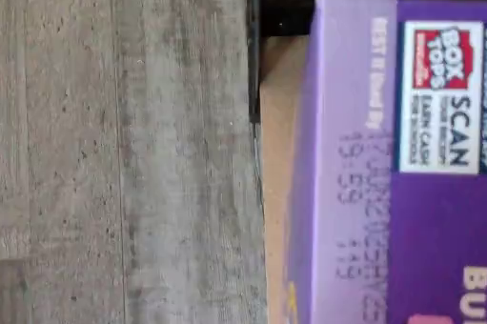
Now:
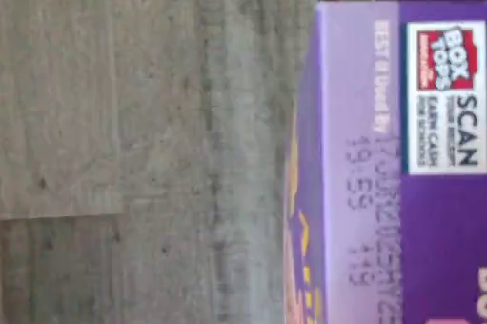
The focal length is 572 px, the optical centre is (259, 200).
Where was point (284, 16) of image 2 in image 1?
[209, 47]
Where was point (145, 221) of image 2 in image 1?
[54, 266]
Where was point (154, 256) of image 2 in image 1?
[64, 305]
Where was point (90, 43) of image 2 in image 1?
out of view
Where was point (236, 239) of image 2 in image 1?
[155, 286]
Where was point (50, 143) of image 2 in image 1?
out of view
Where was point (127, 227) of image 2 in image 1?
[34, 272]
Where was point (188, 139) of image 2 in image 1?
[103, 177]
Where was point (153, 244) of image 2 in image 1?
[63, 291]
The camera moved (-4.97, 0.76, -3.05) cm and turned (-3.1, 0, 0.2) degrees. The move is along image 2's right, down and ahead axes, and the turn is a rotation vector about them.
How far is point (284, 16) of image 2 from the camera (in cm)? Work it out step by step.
Match in image 1: (209, 47)
Lens distortion: small
Corrected for the turn = (209, 47) rotated by (3.1, 0, -0.2) degrees = (208, 13)
Disparity in x = 208 - 284 = -76 px
Pixels from centre = 208 - 259 = -51 px
Depth = (focal length * move right - pixels from centre * move ahead) / disparity = (572 * (-4.97) - (-51) * (-3.05)) / (-76) = (-2842.84 - 155.55) / (-76) = -2998.39 / (-76) = 39.5 cm
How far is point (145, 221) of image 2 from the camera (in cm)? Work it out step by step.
Match in image 1: (54, 266)
Lens distortion: small
Corrected for the turn = (54, 266) rotated by (3.1, 0, -0.2) degrees = (55, 236)
Disparity in x = 55 - 145 = -90 px
Pixels from centre = 55 - 259 = -204 px
Depth = (focal length * move right - pixels from centre * move ahead) / disparity = (572 * (-4.97) - (-204) * (-3.05)) / (-90) = (-2842.84 - 622.2) / (-90) = -3465.04 / (-90) = 38.5 cm
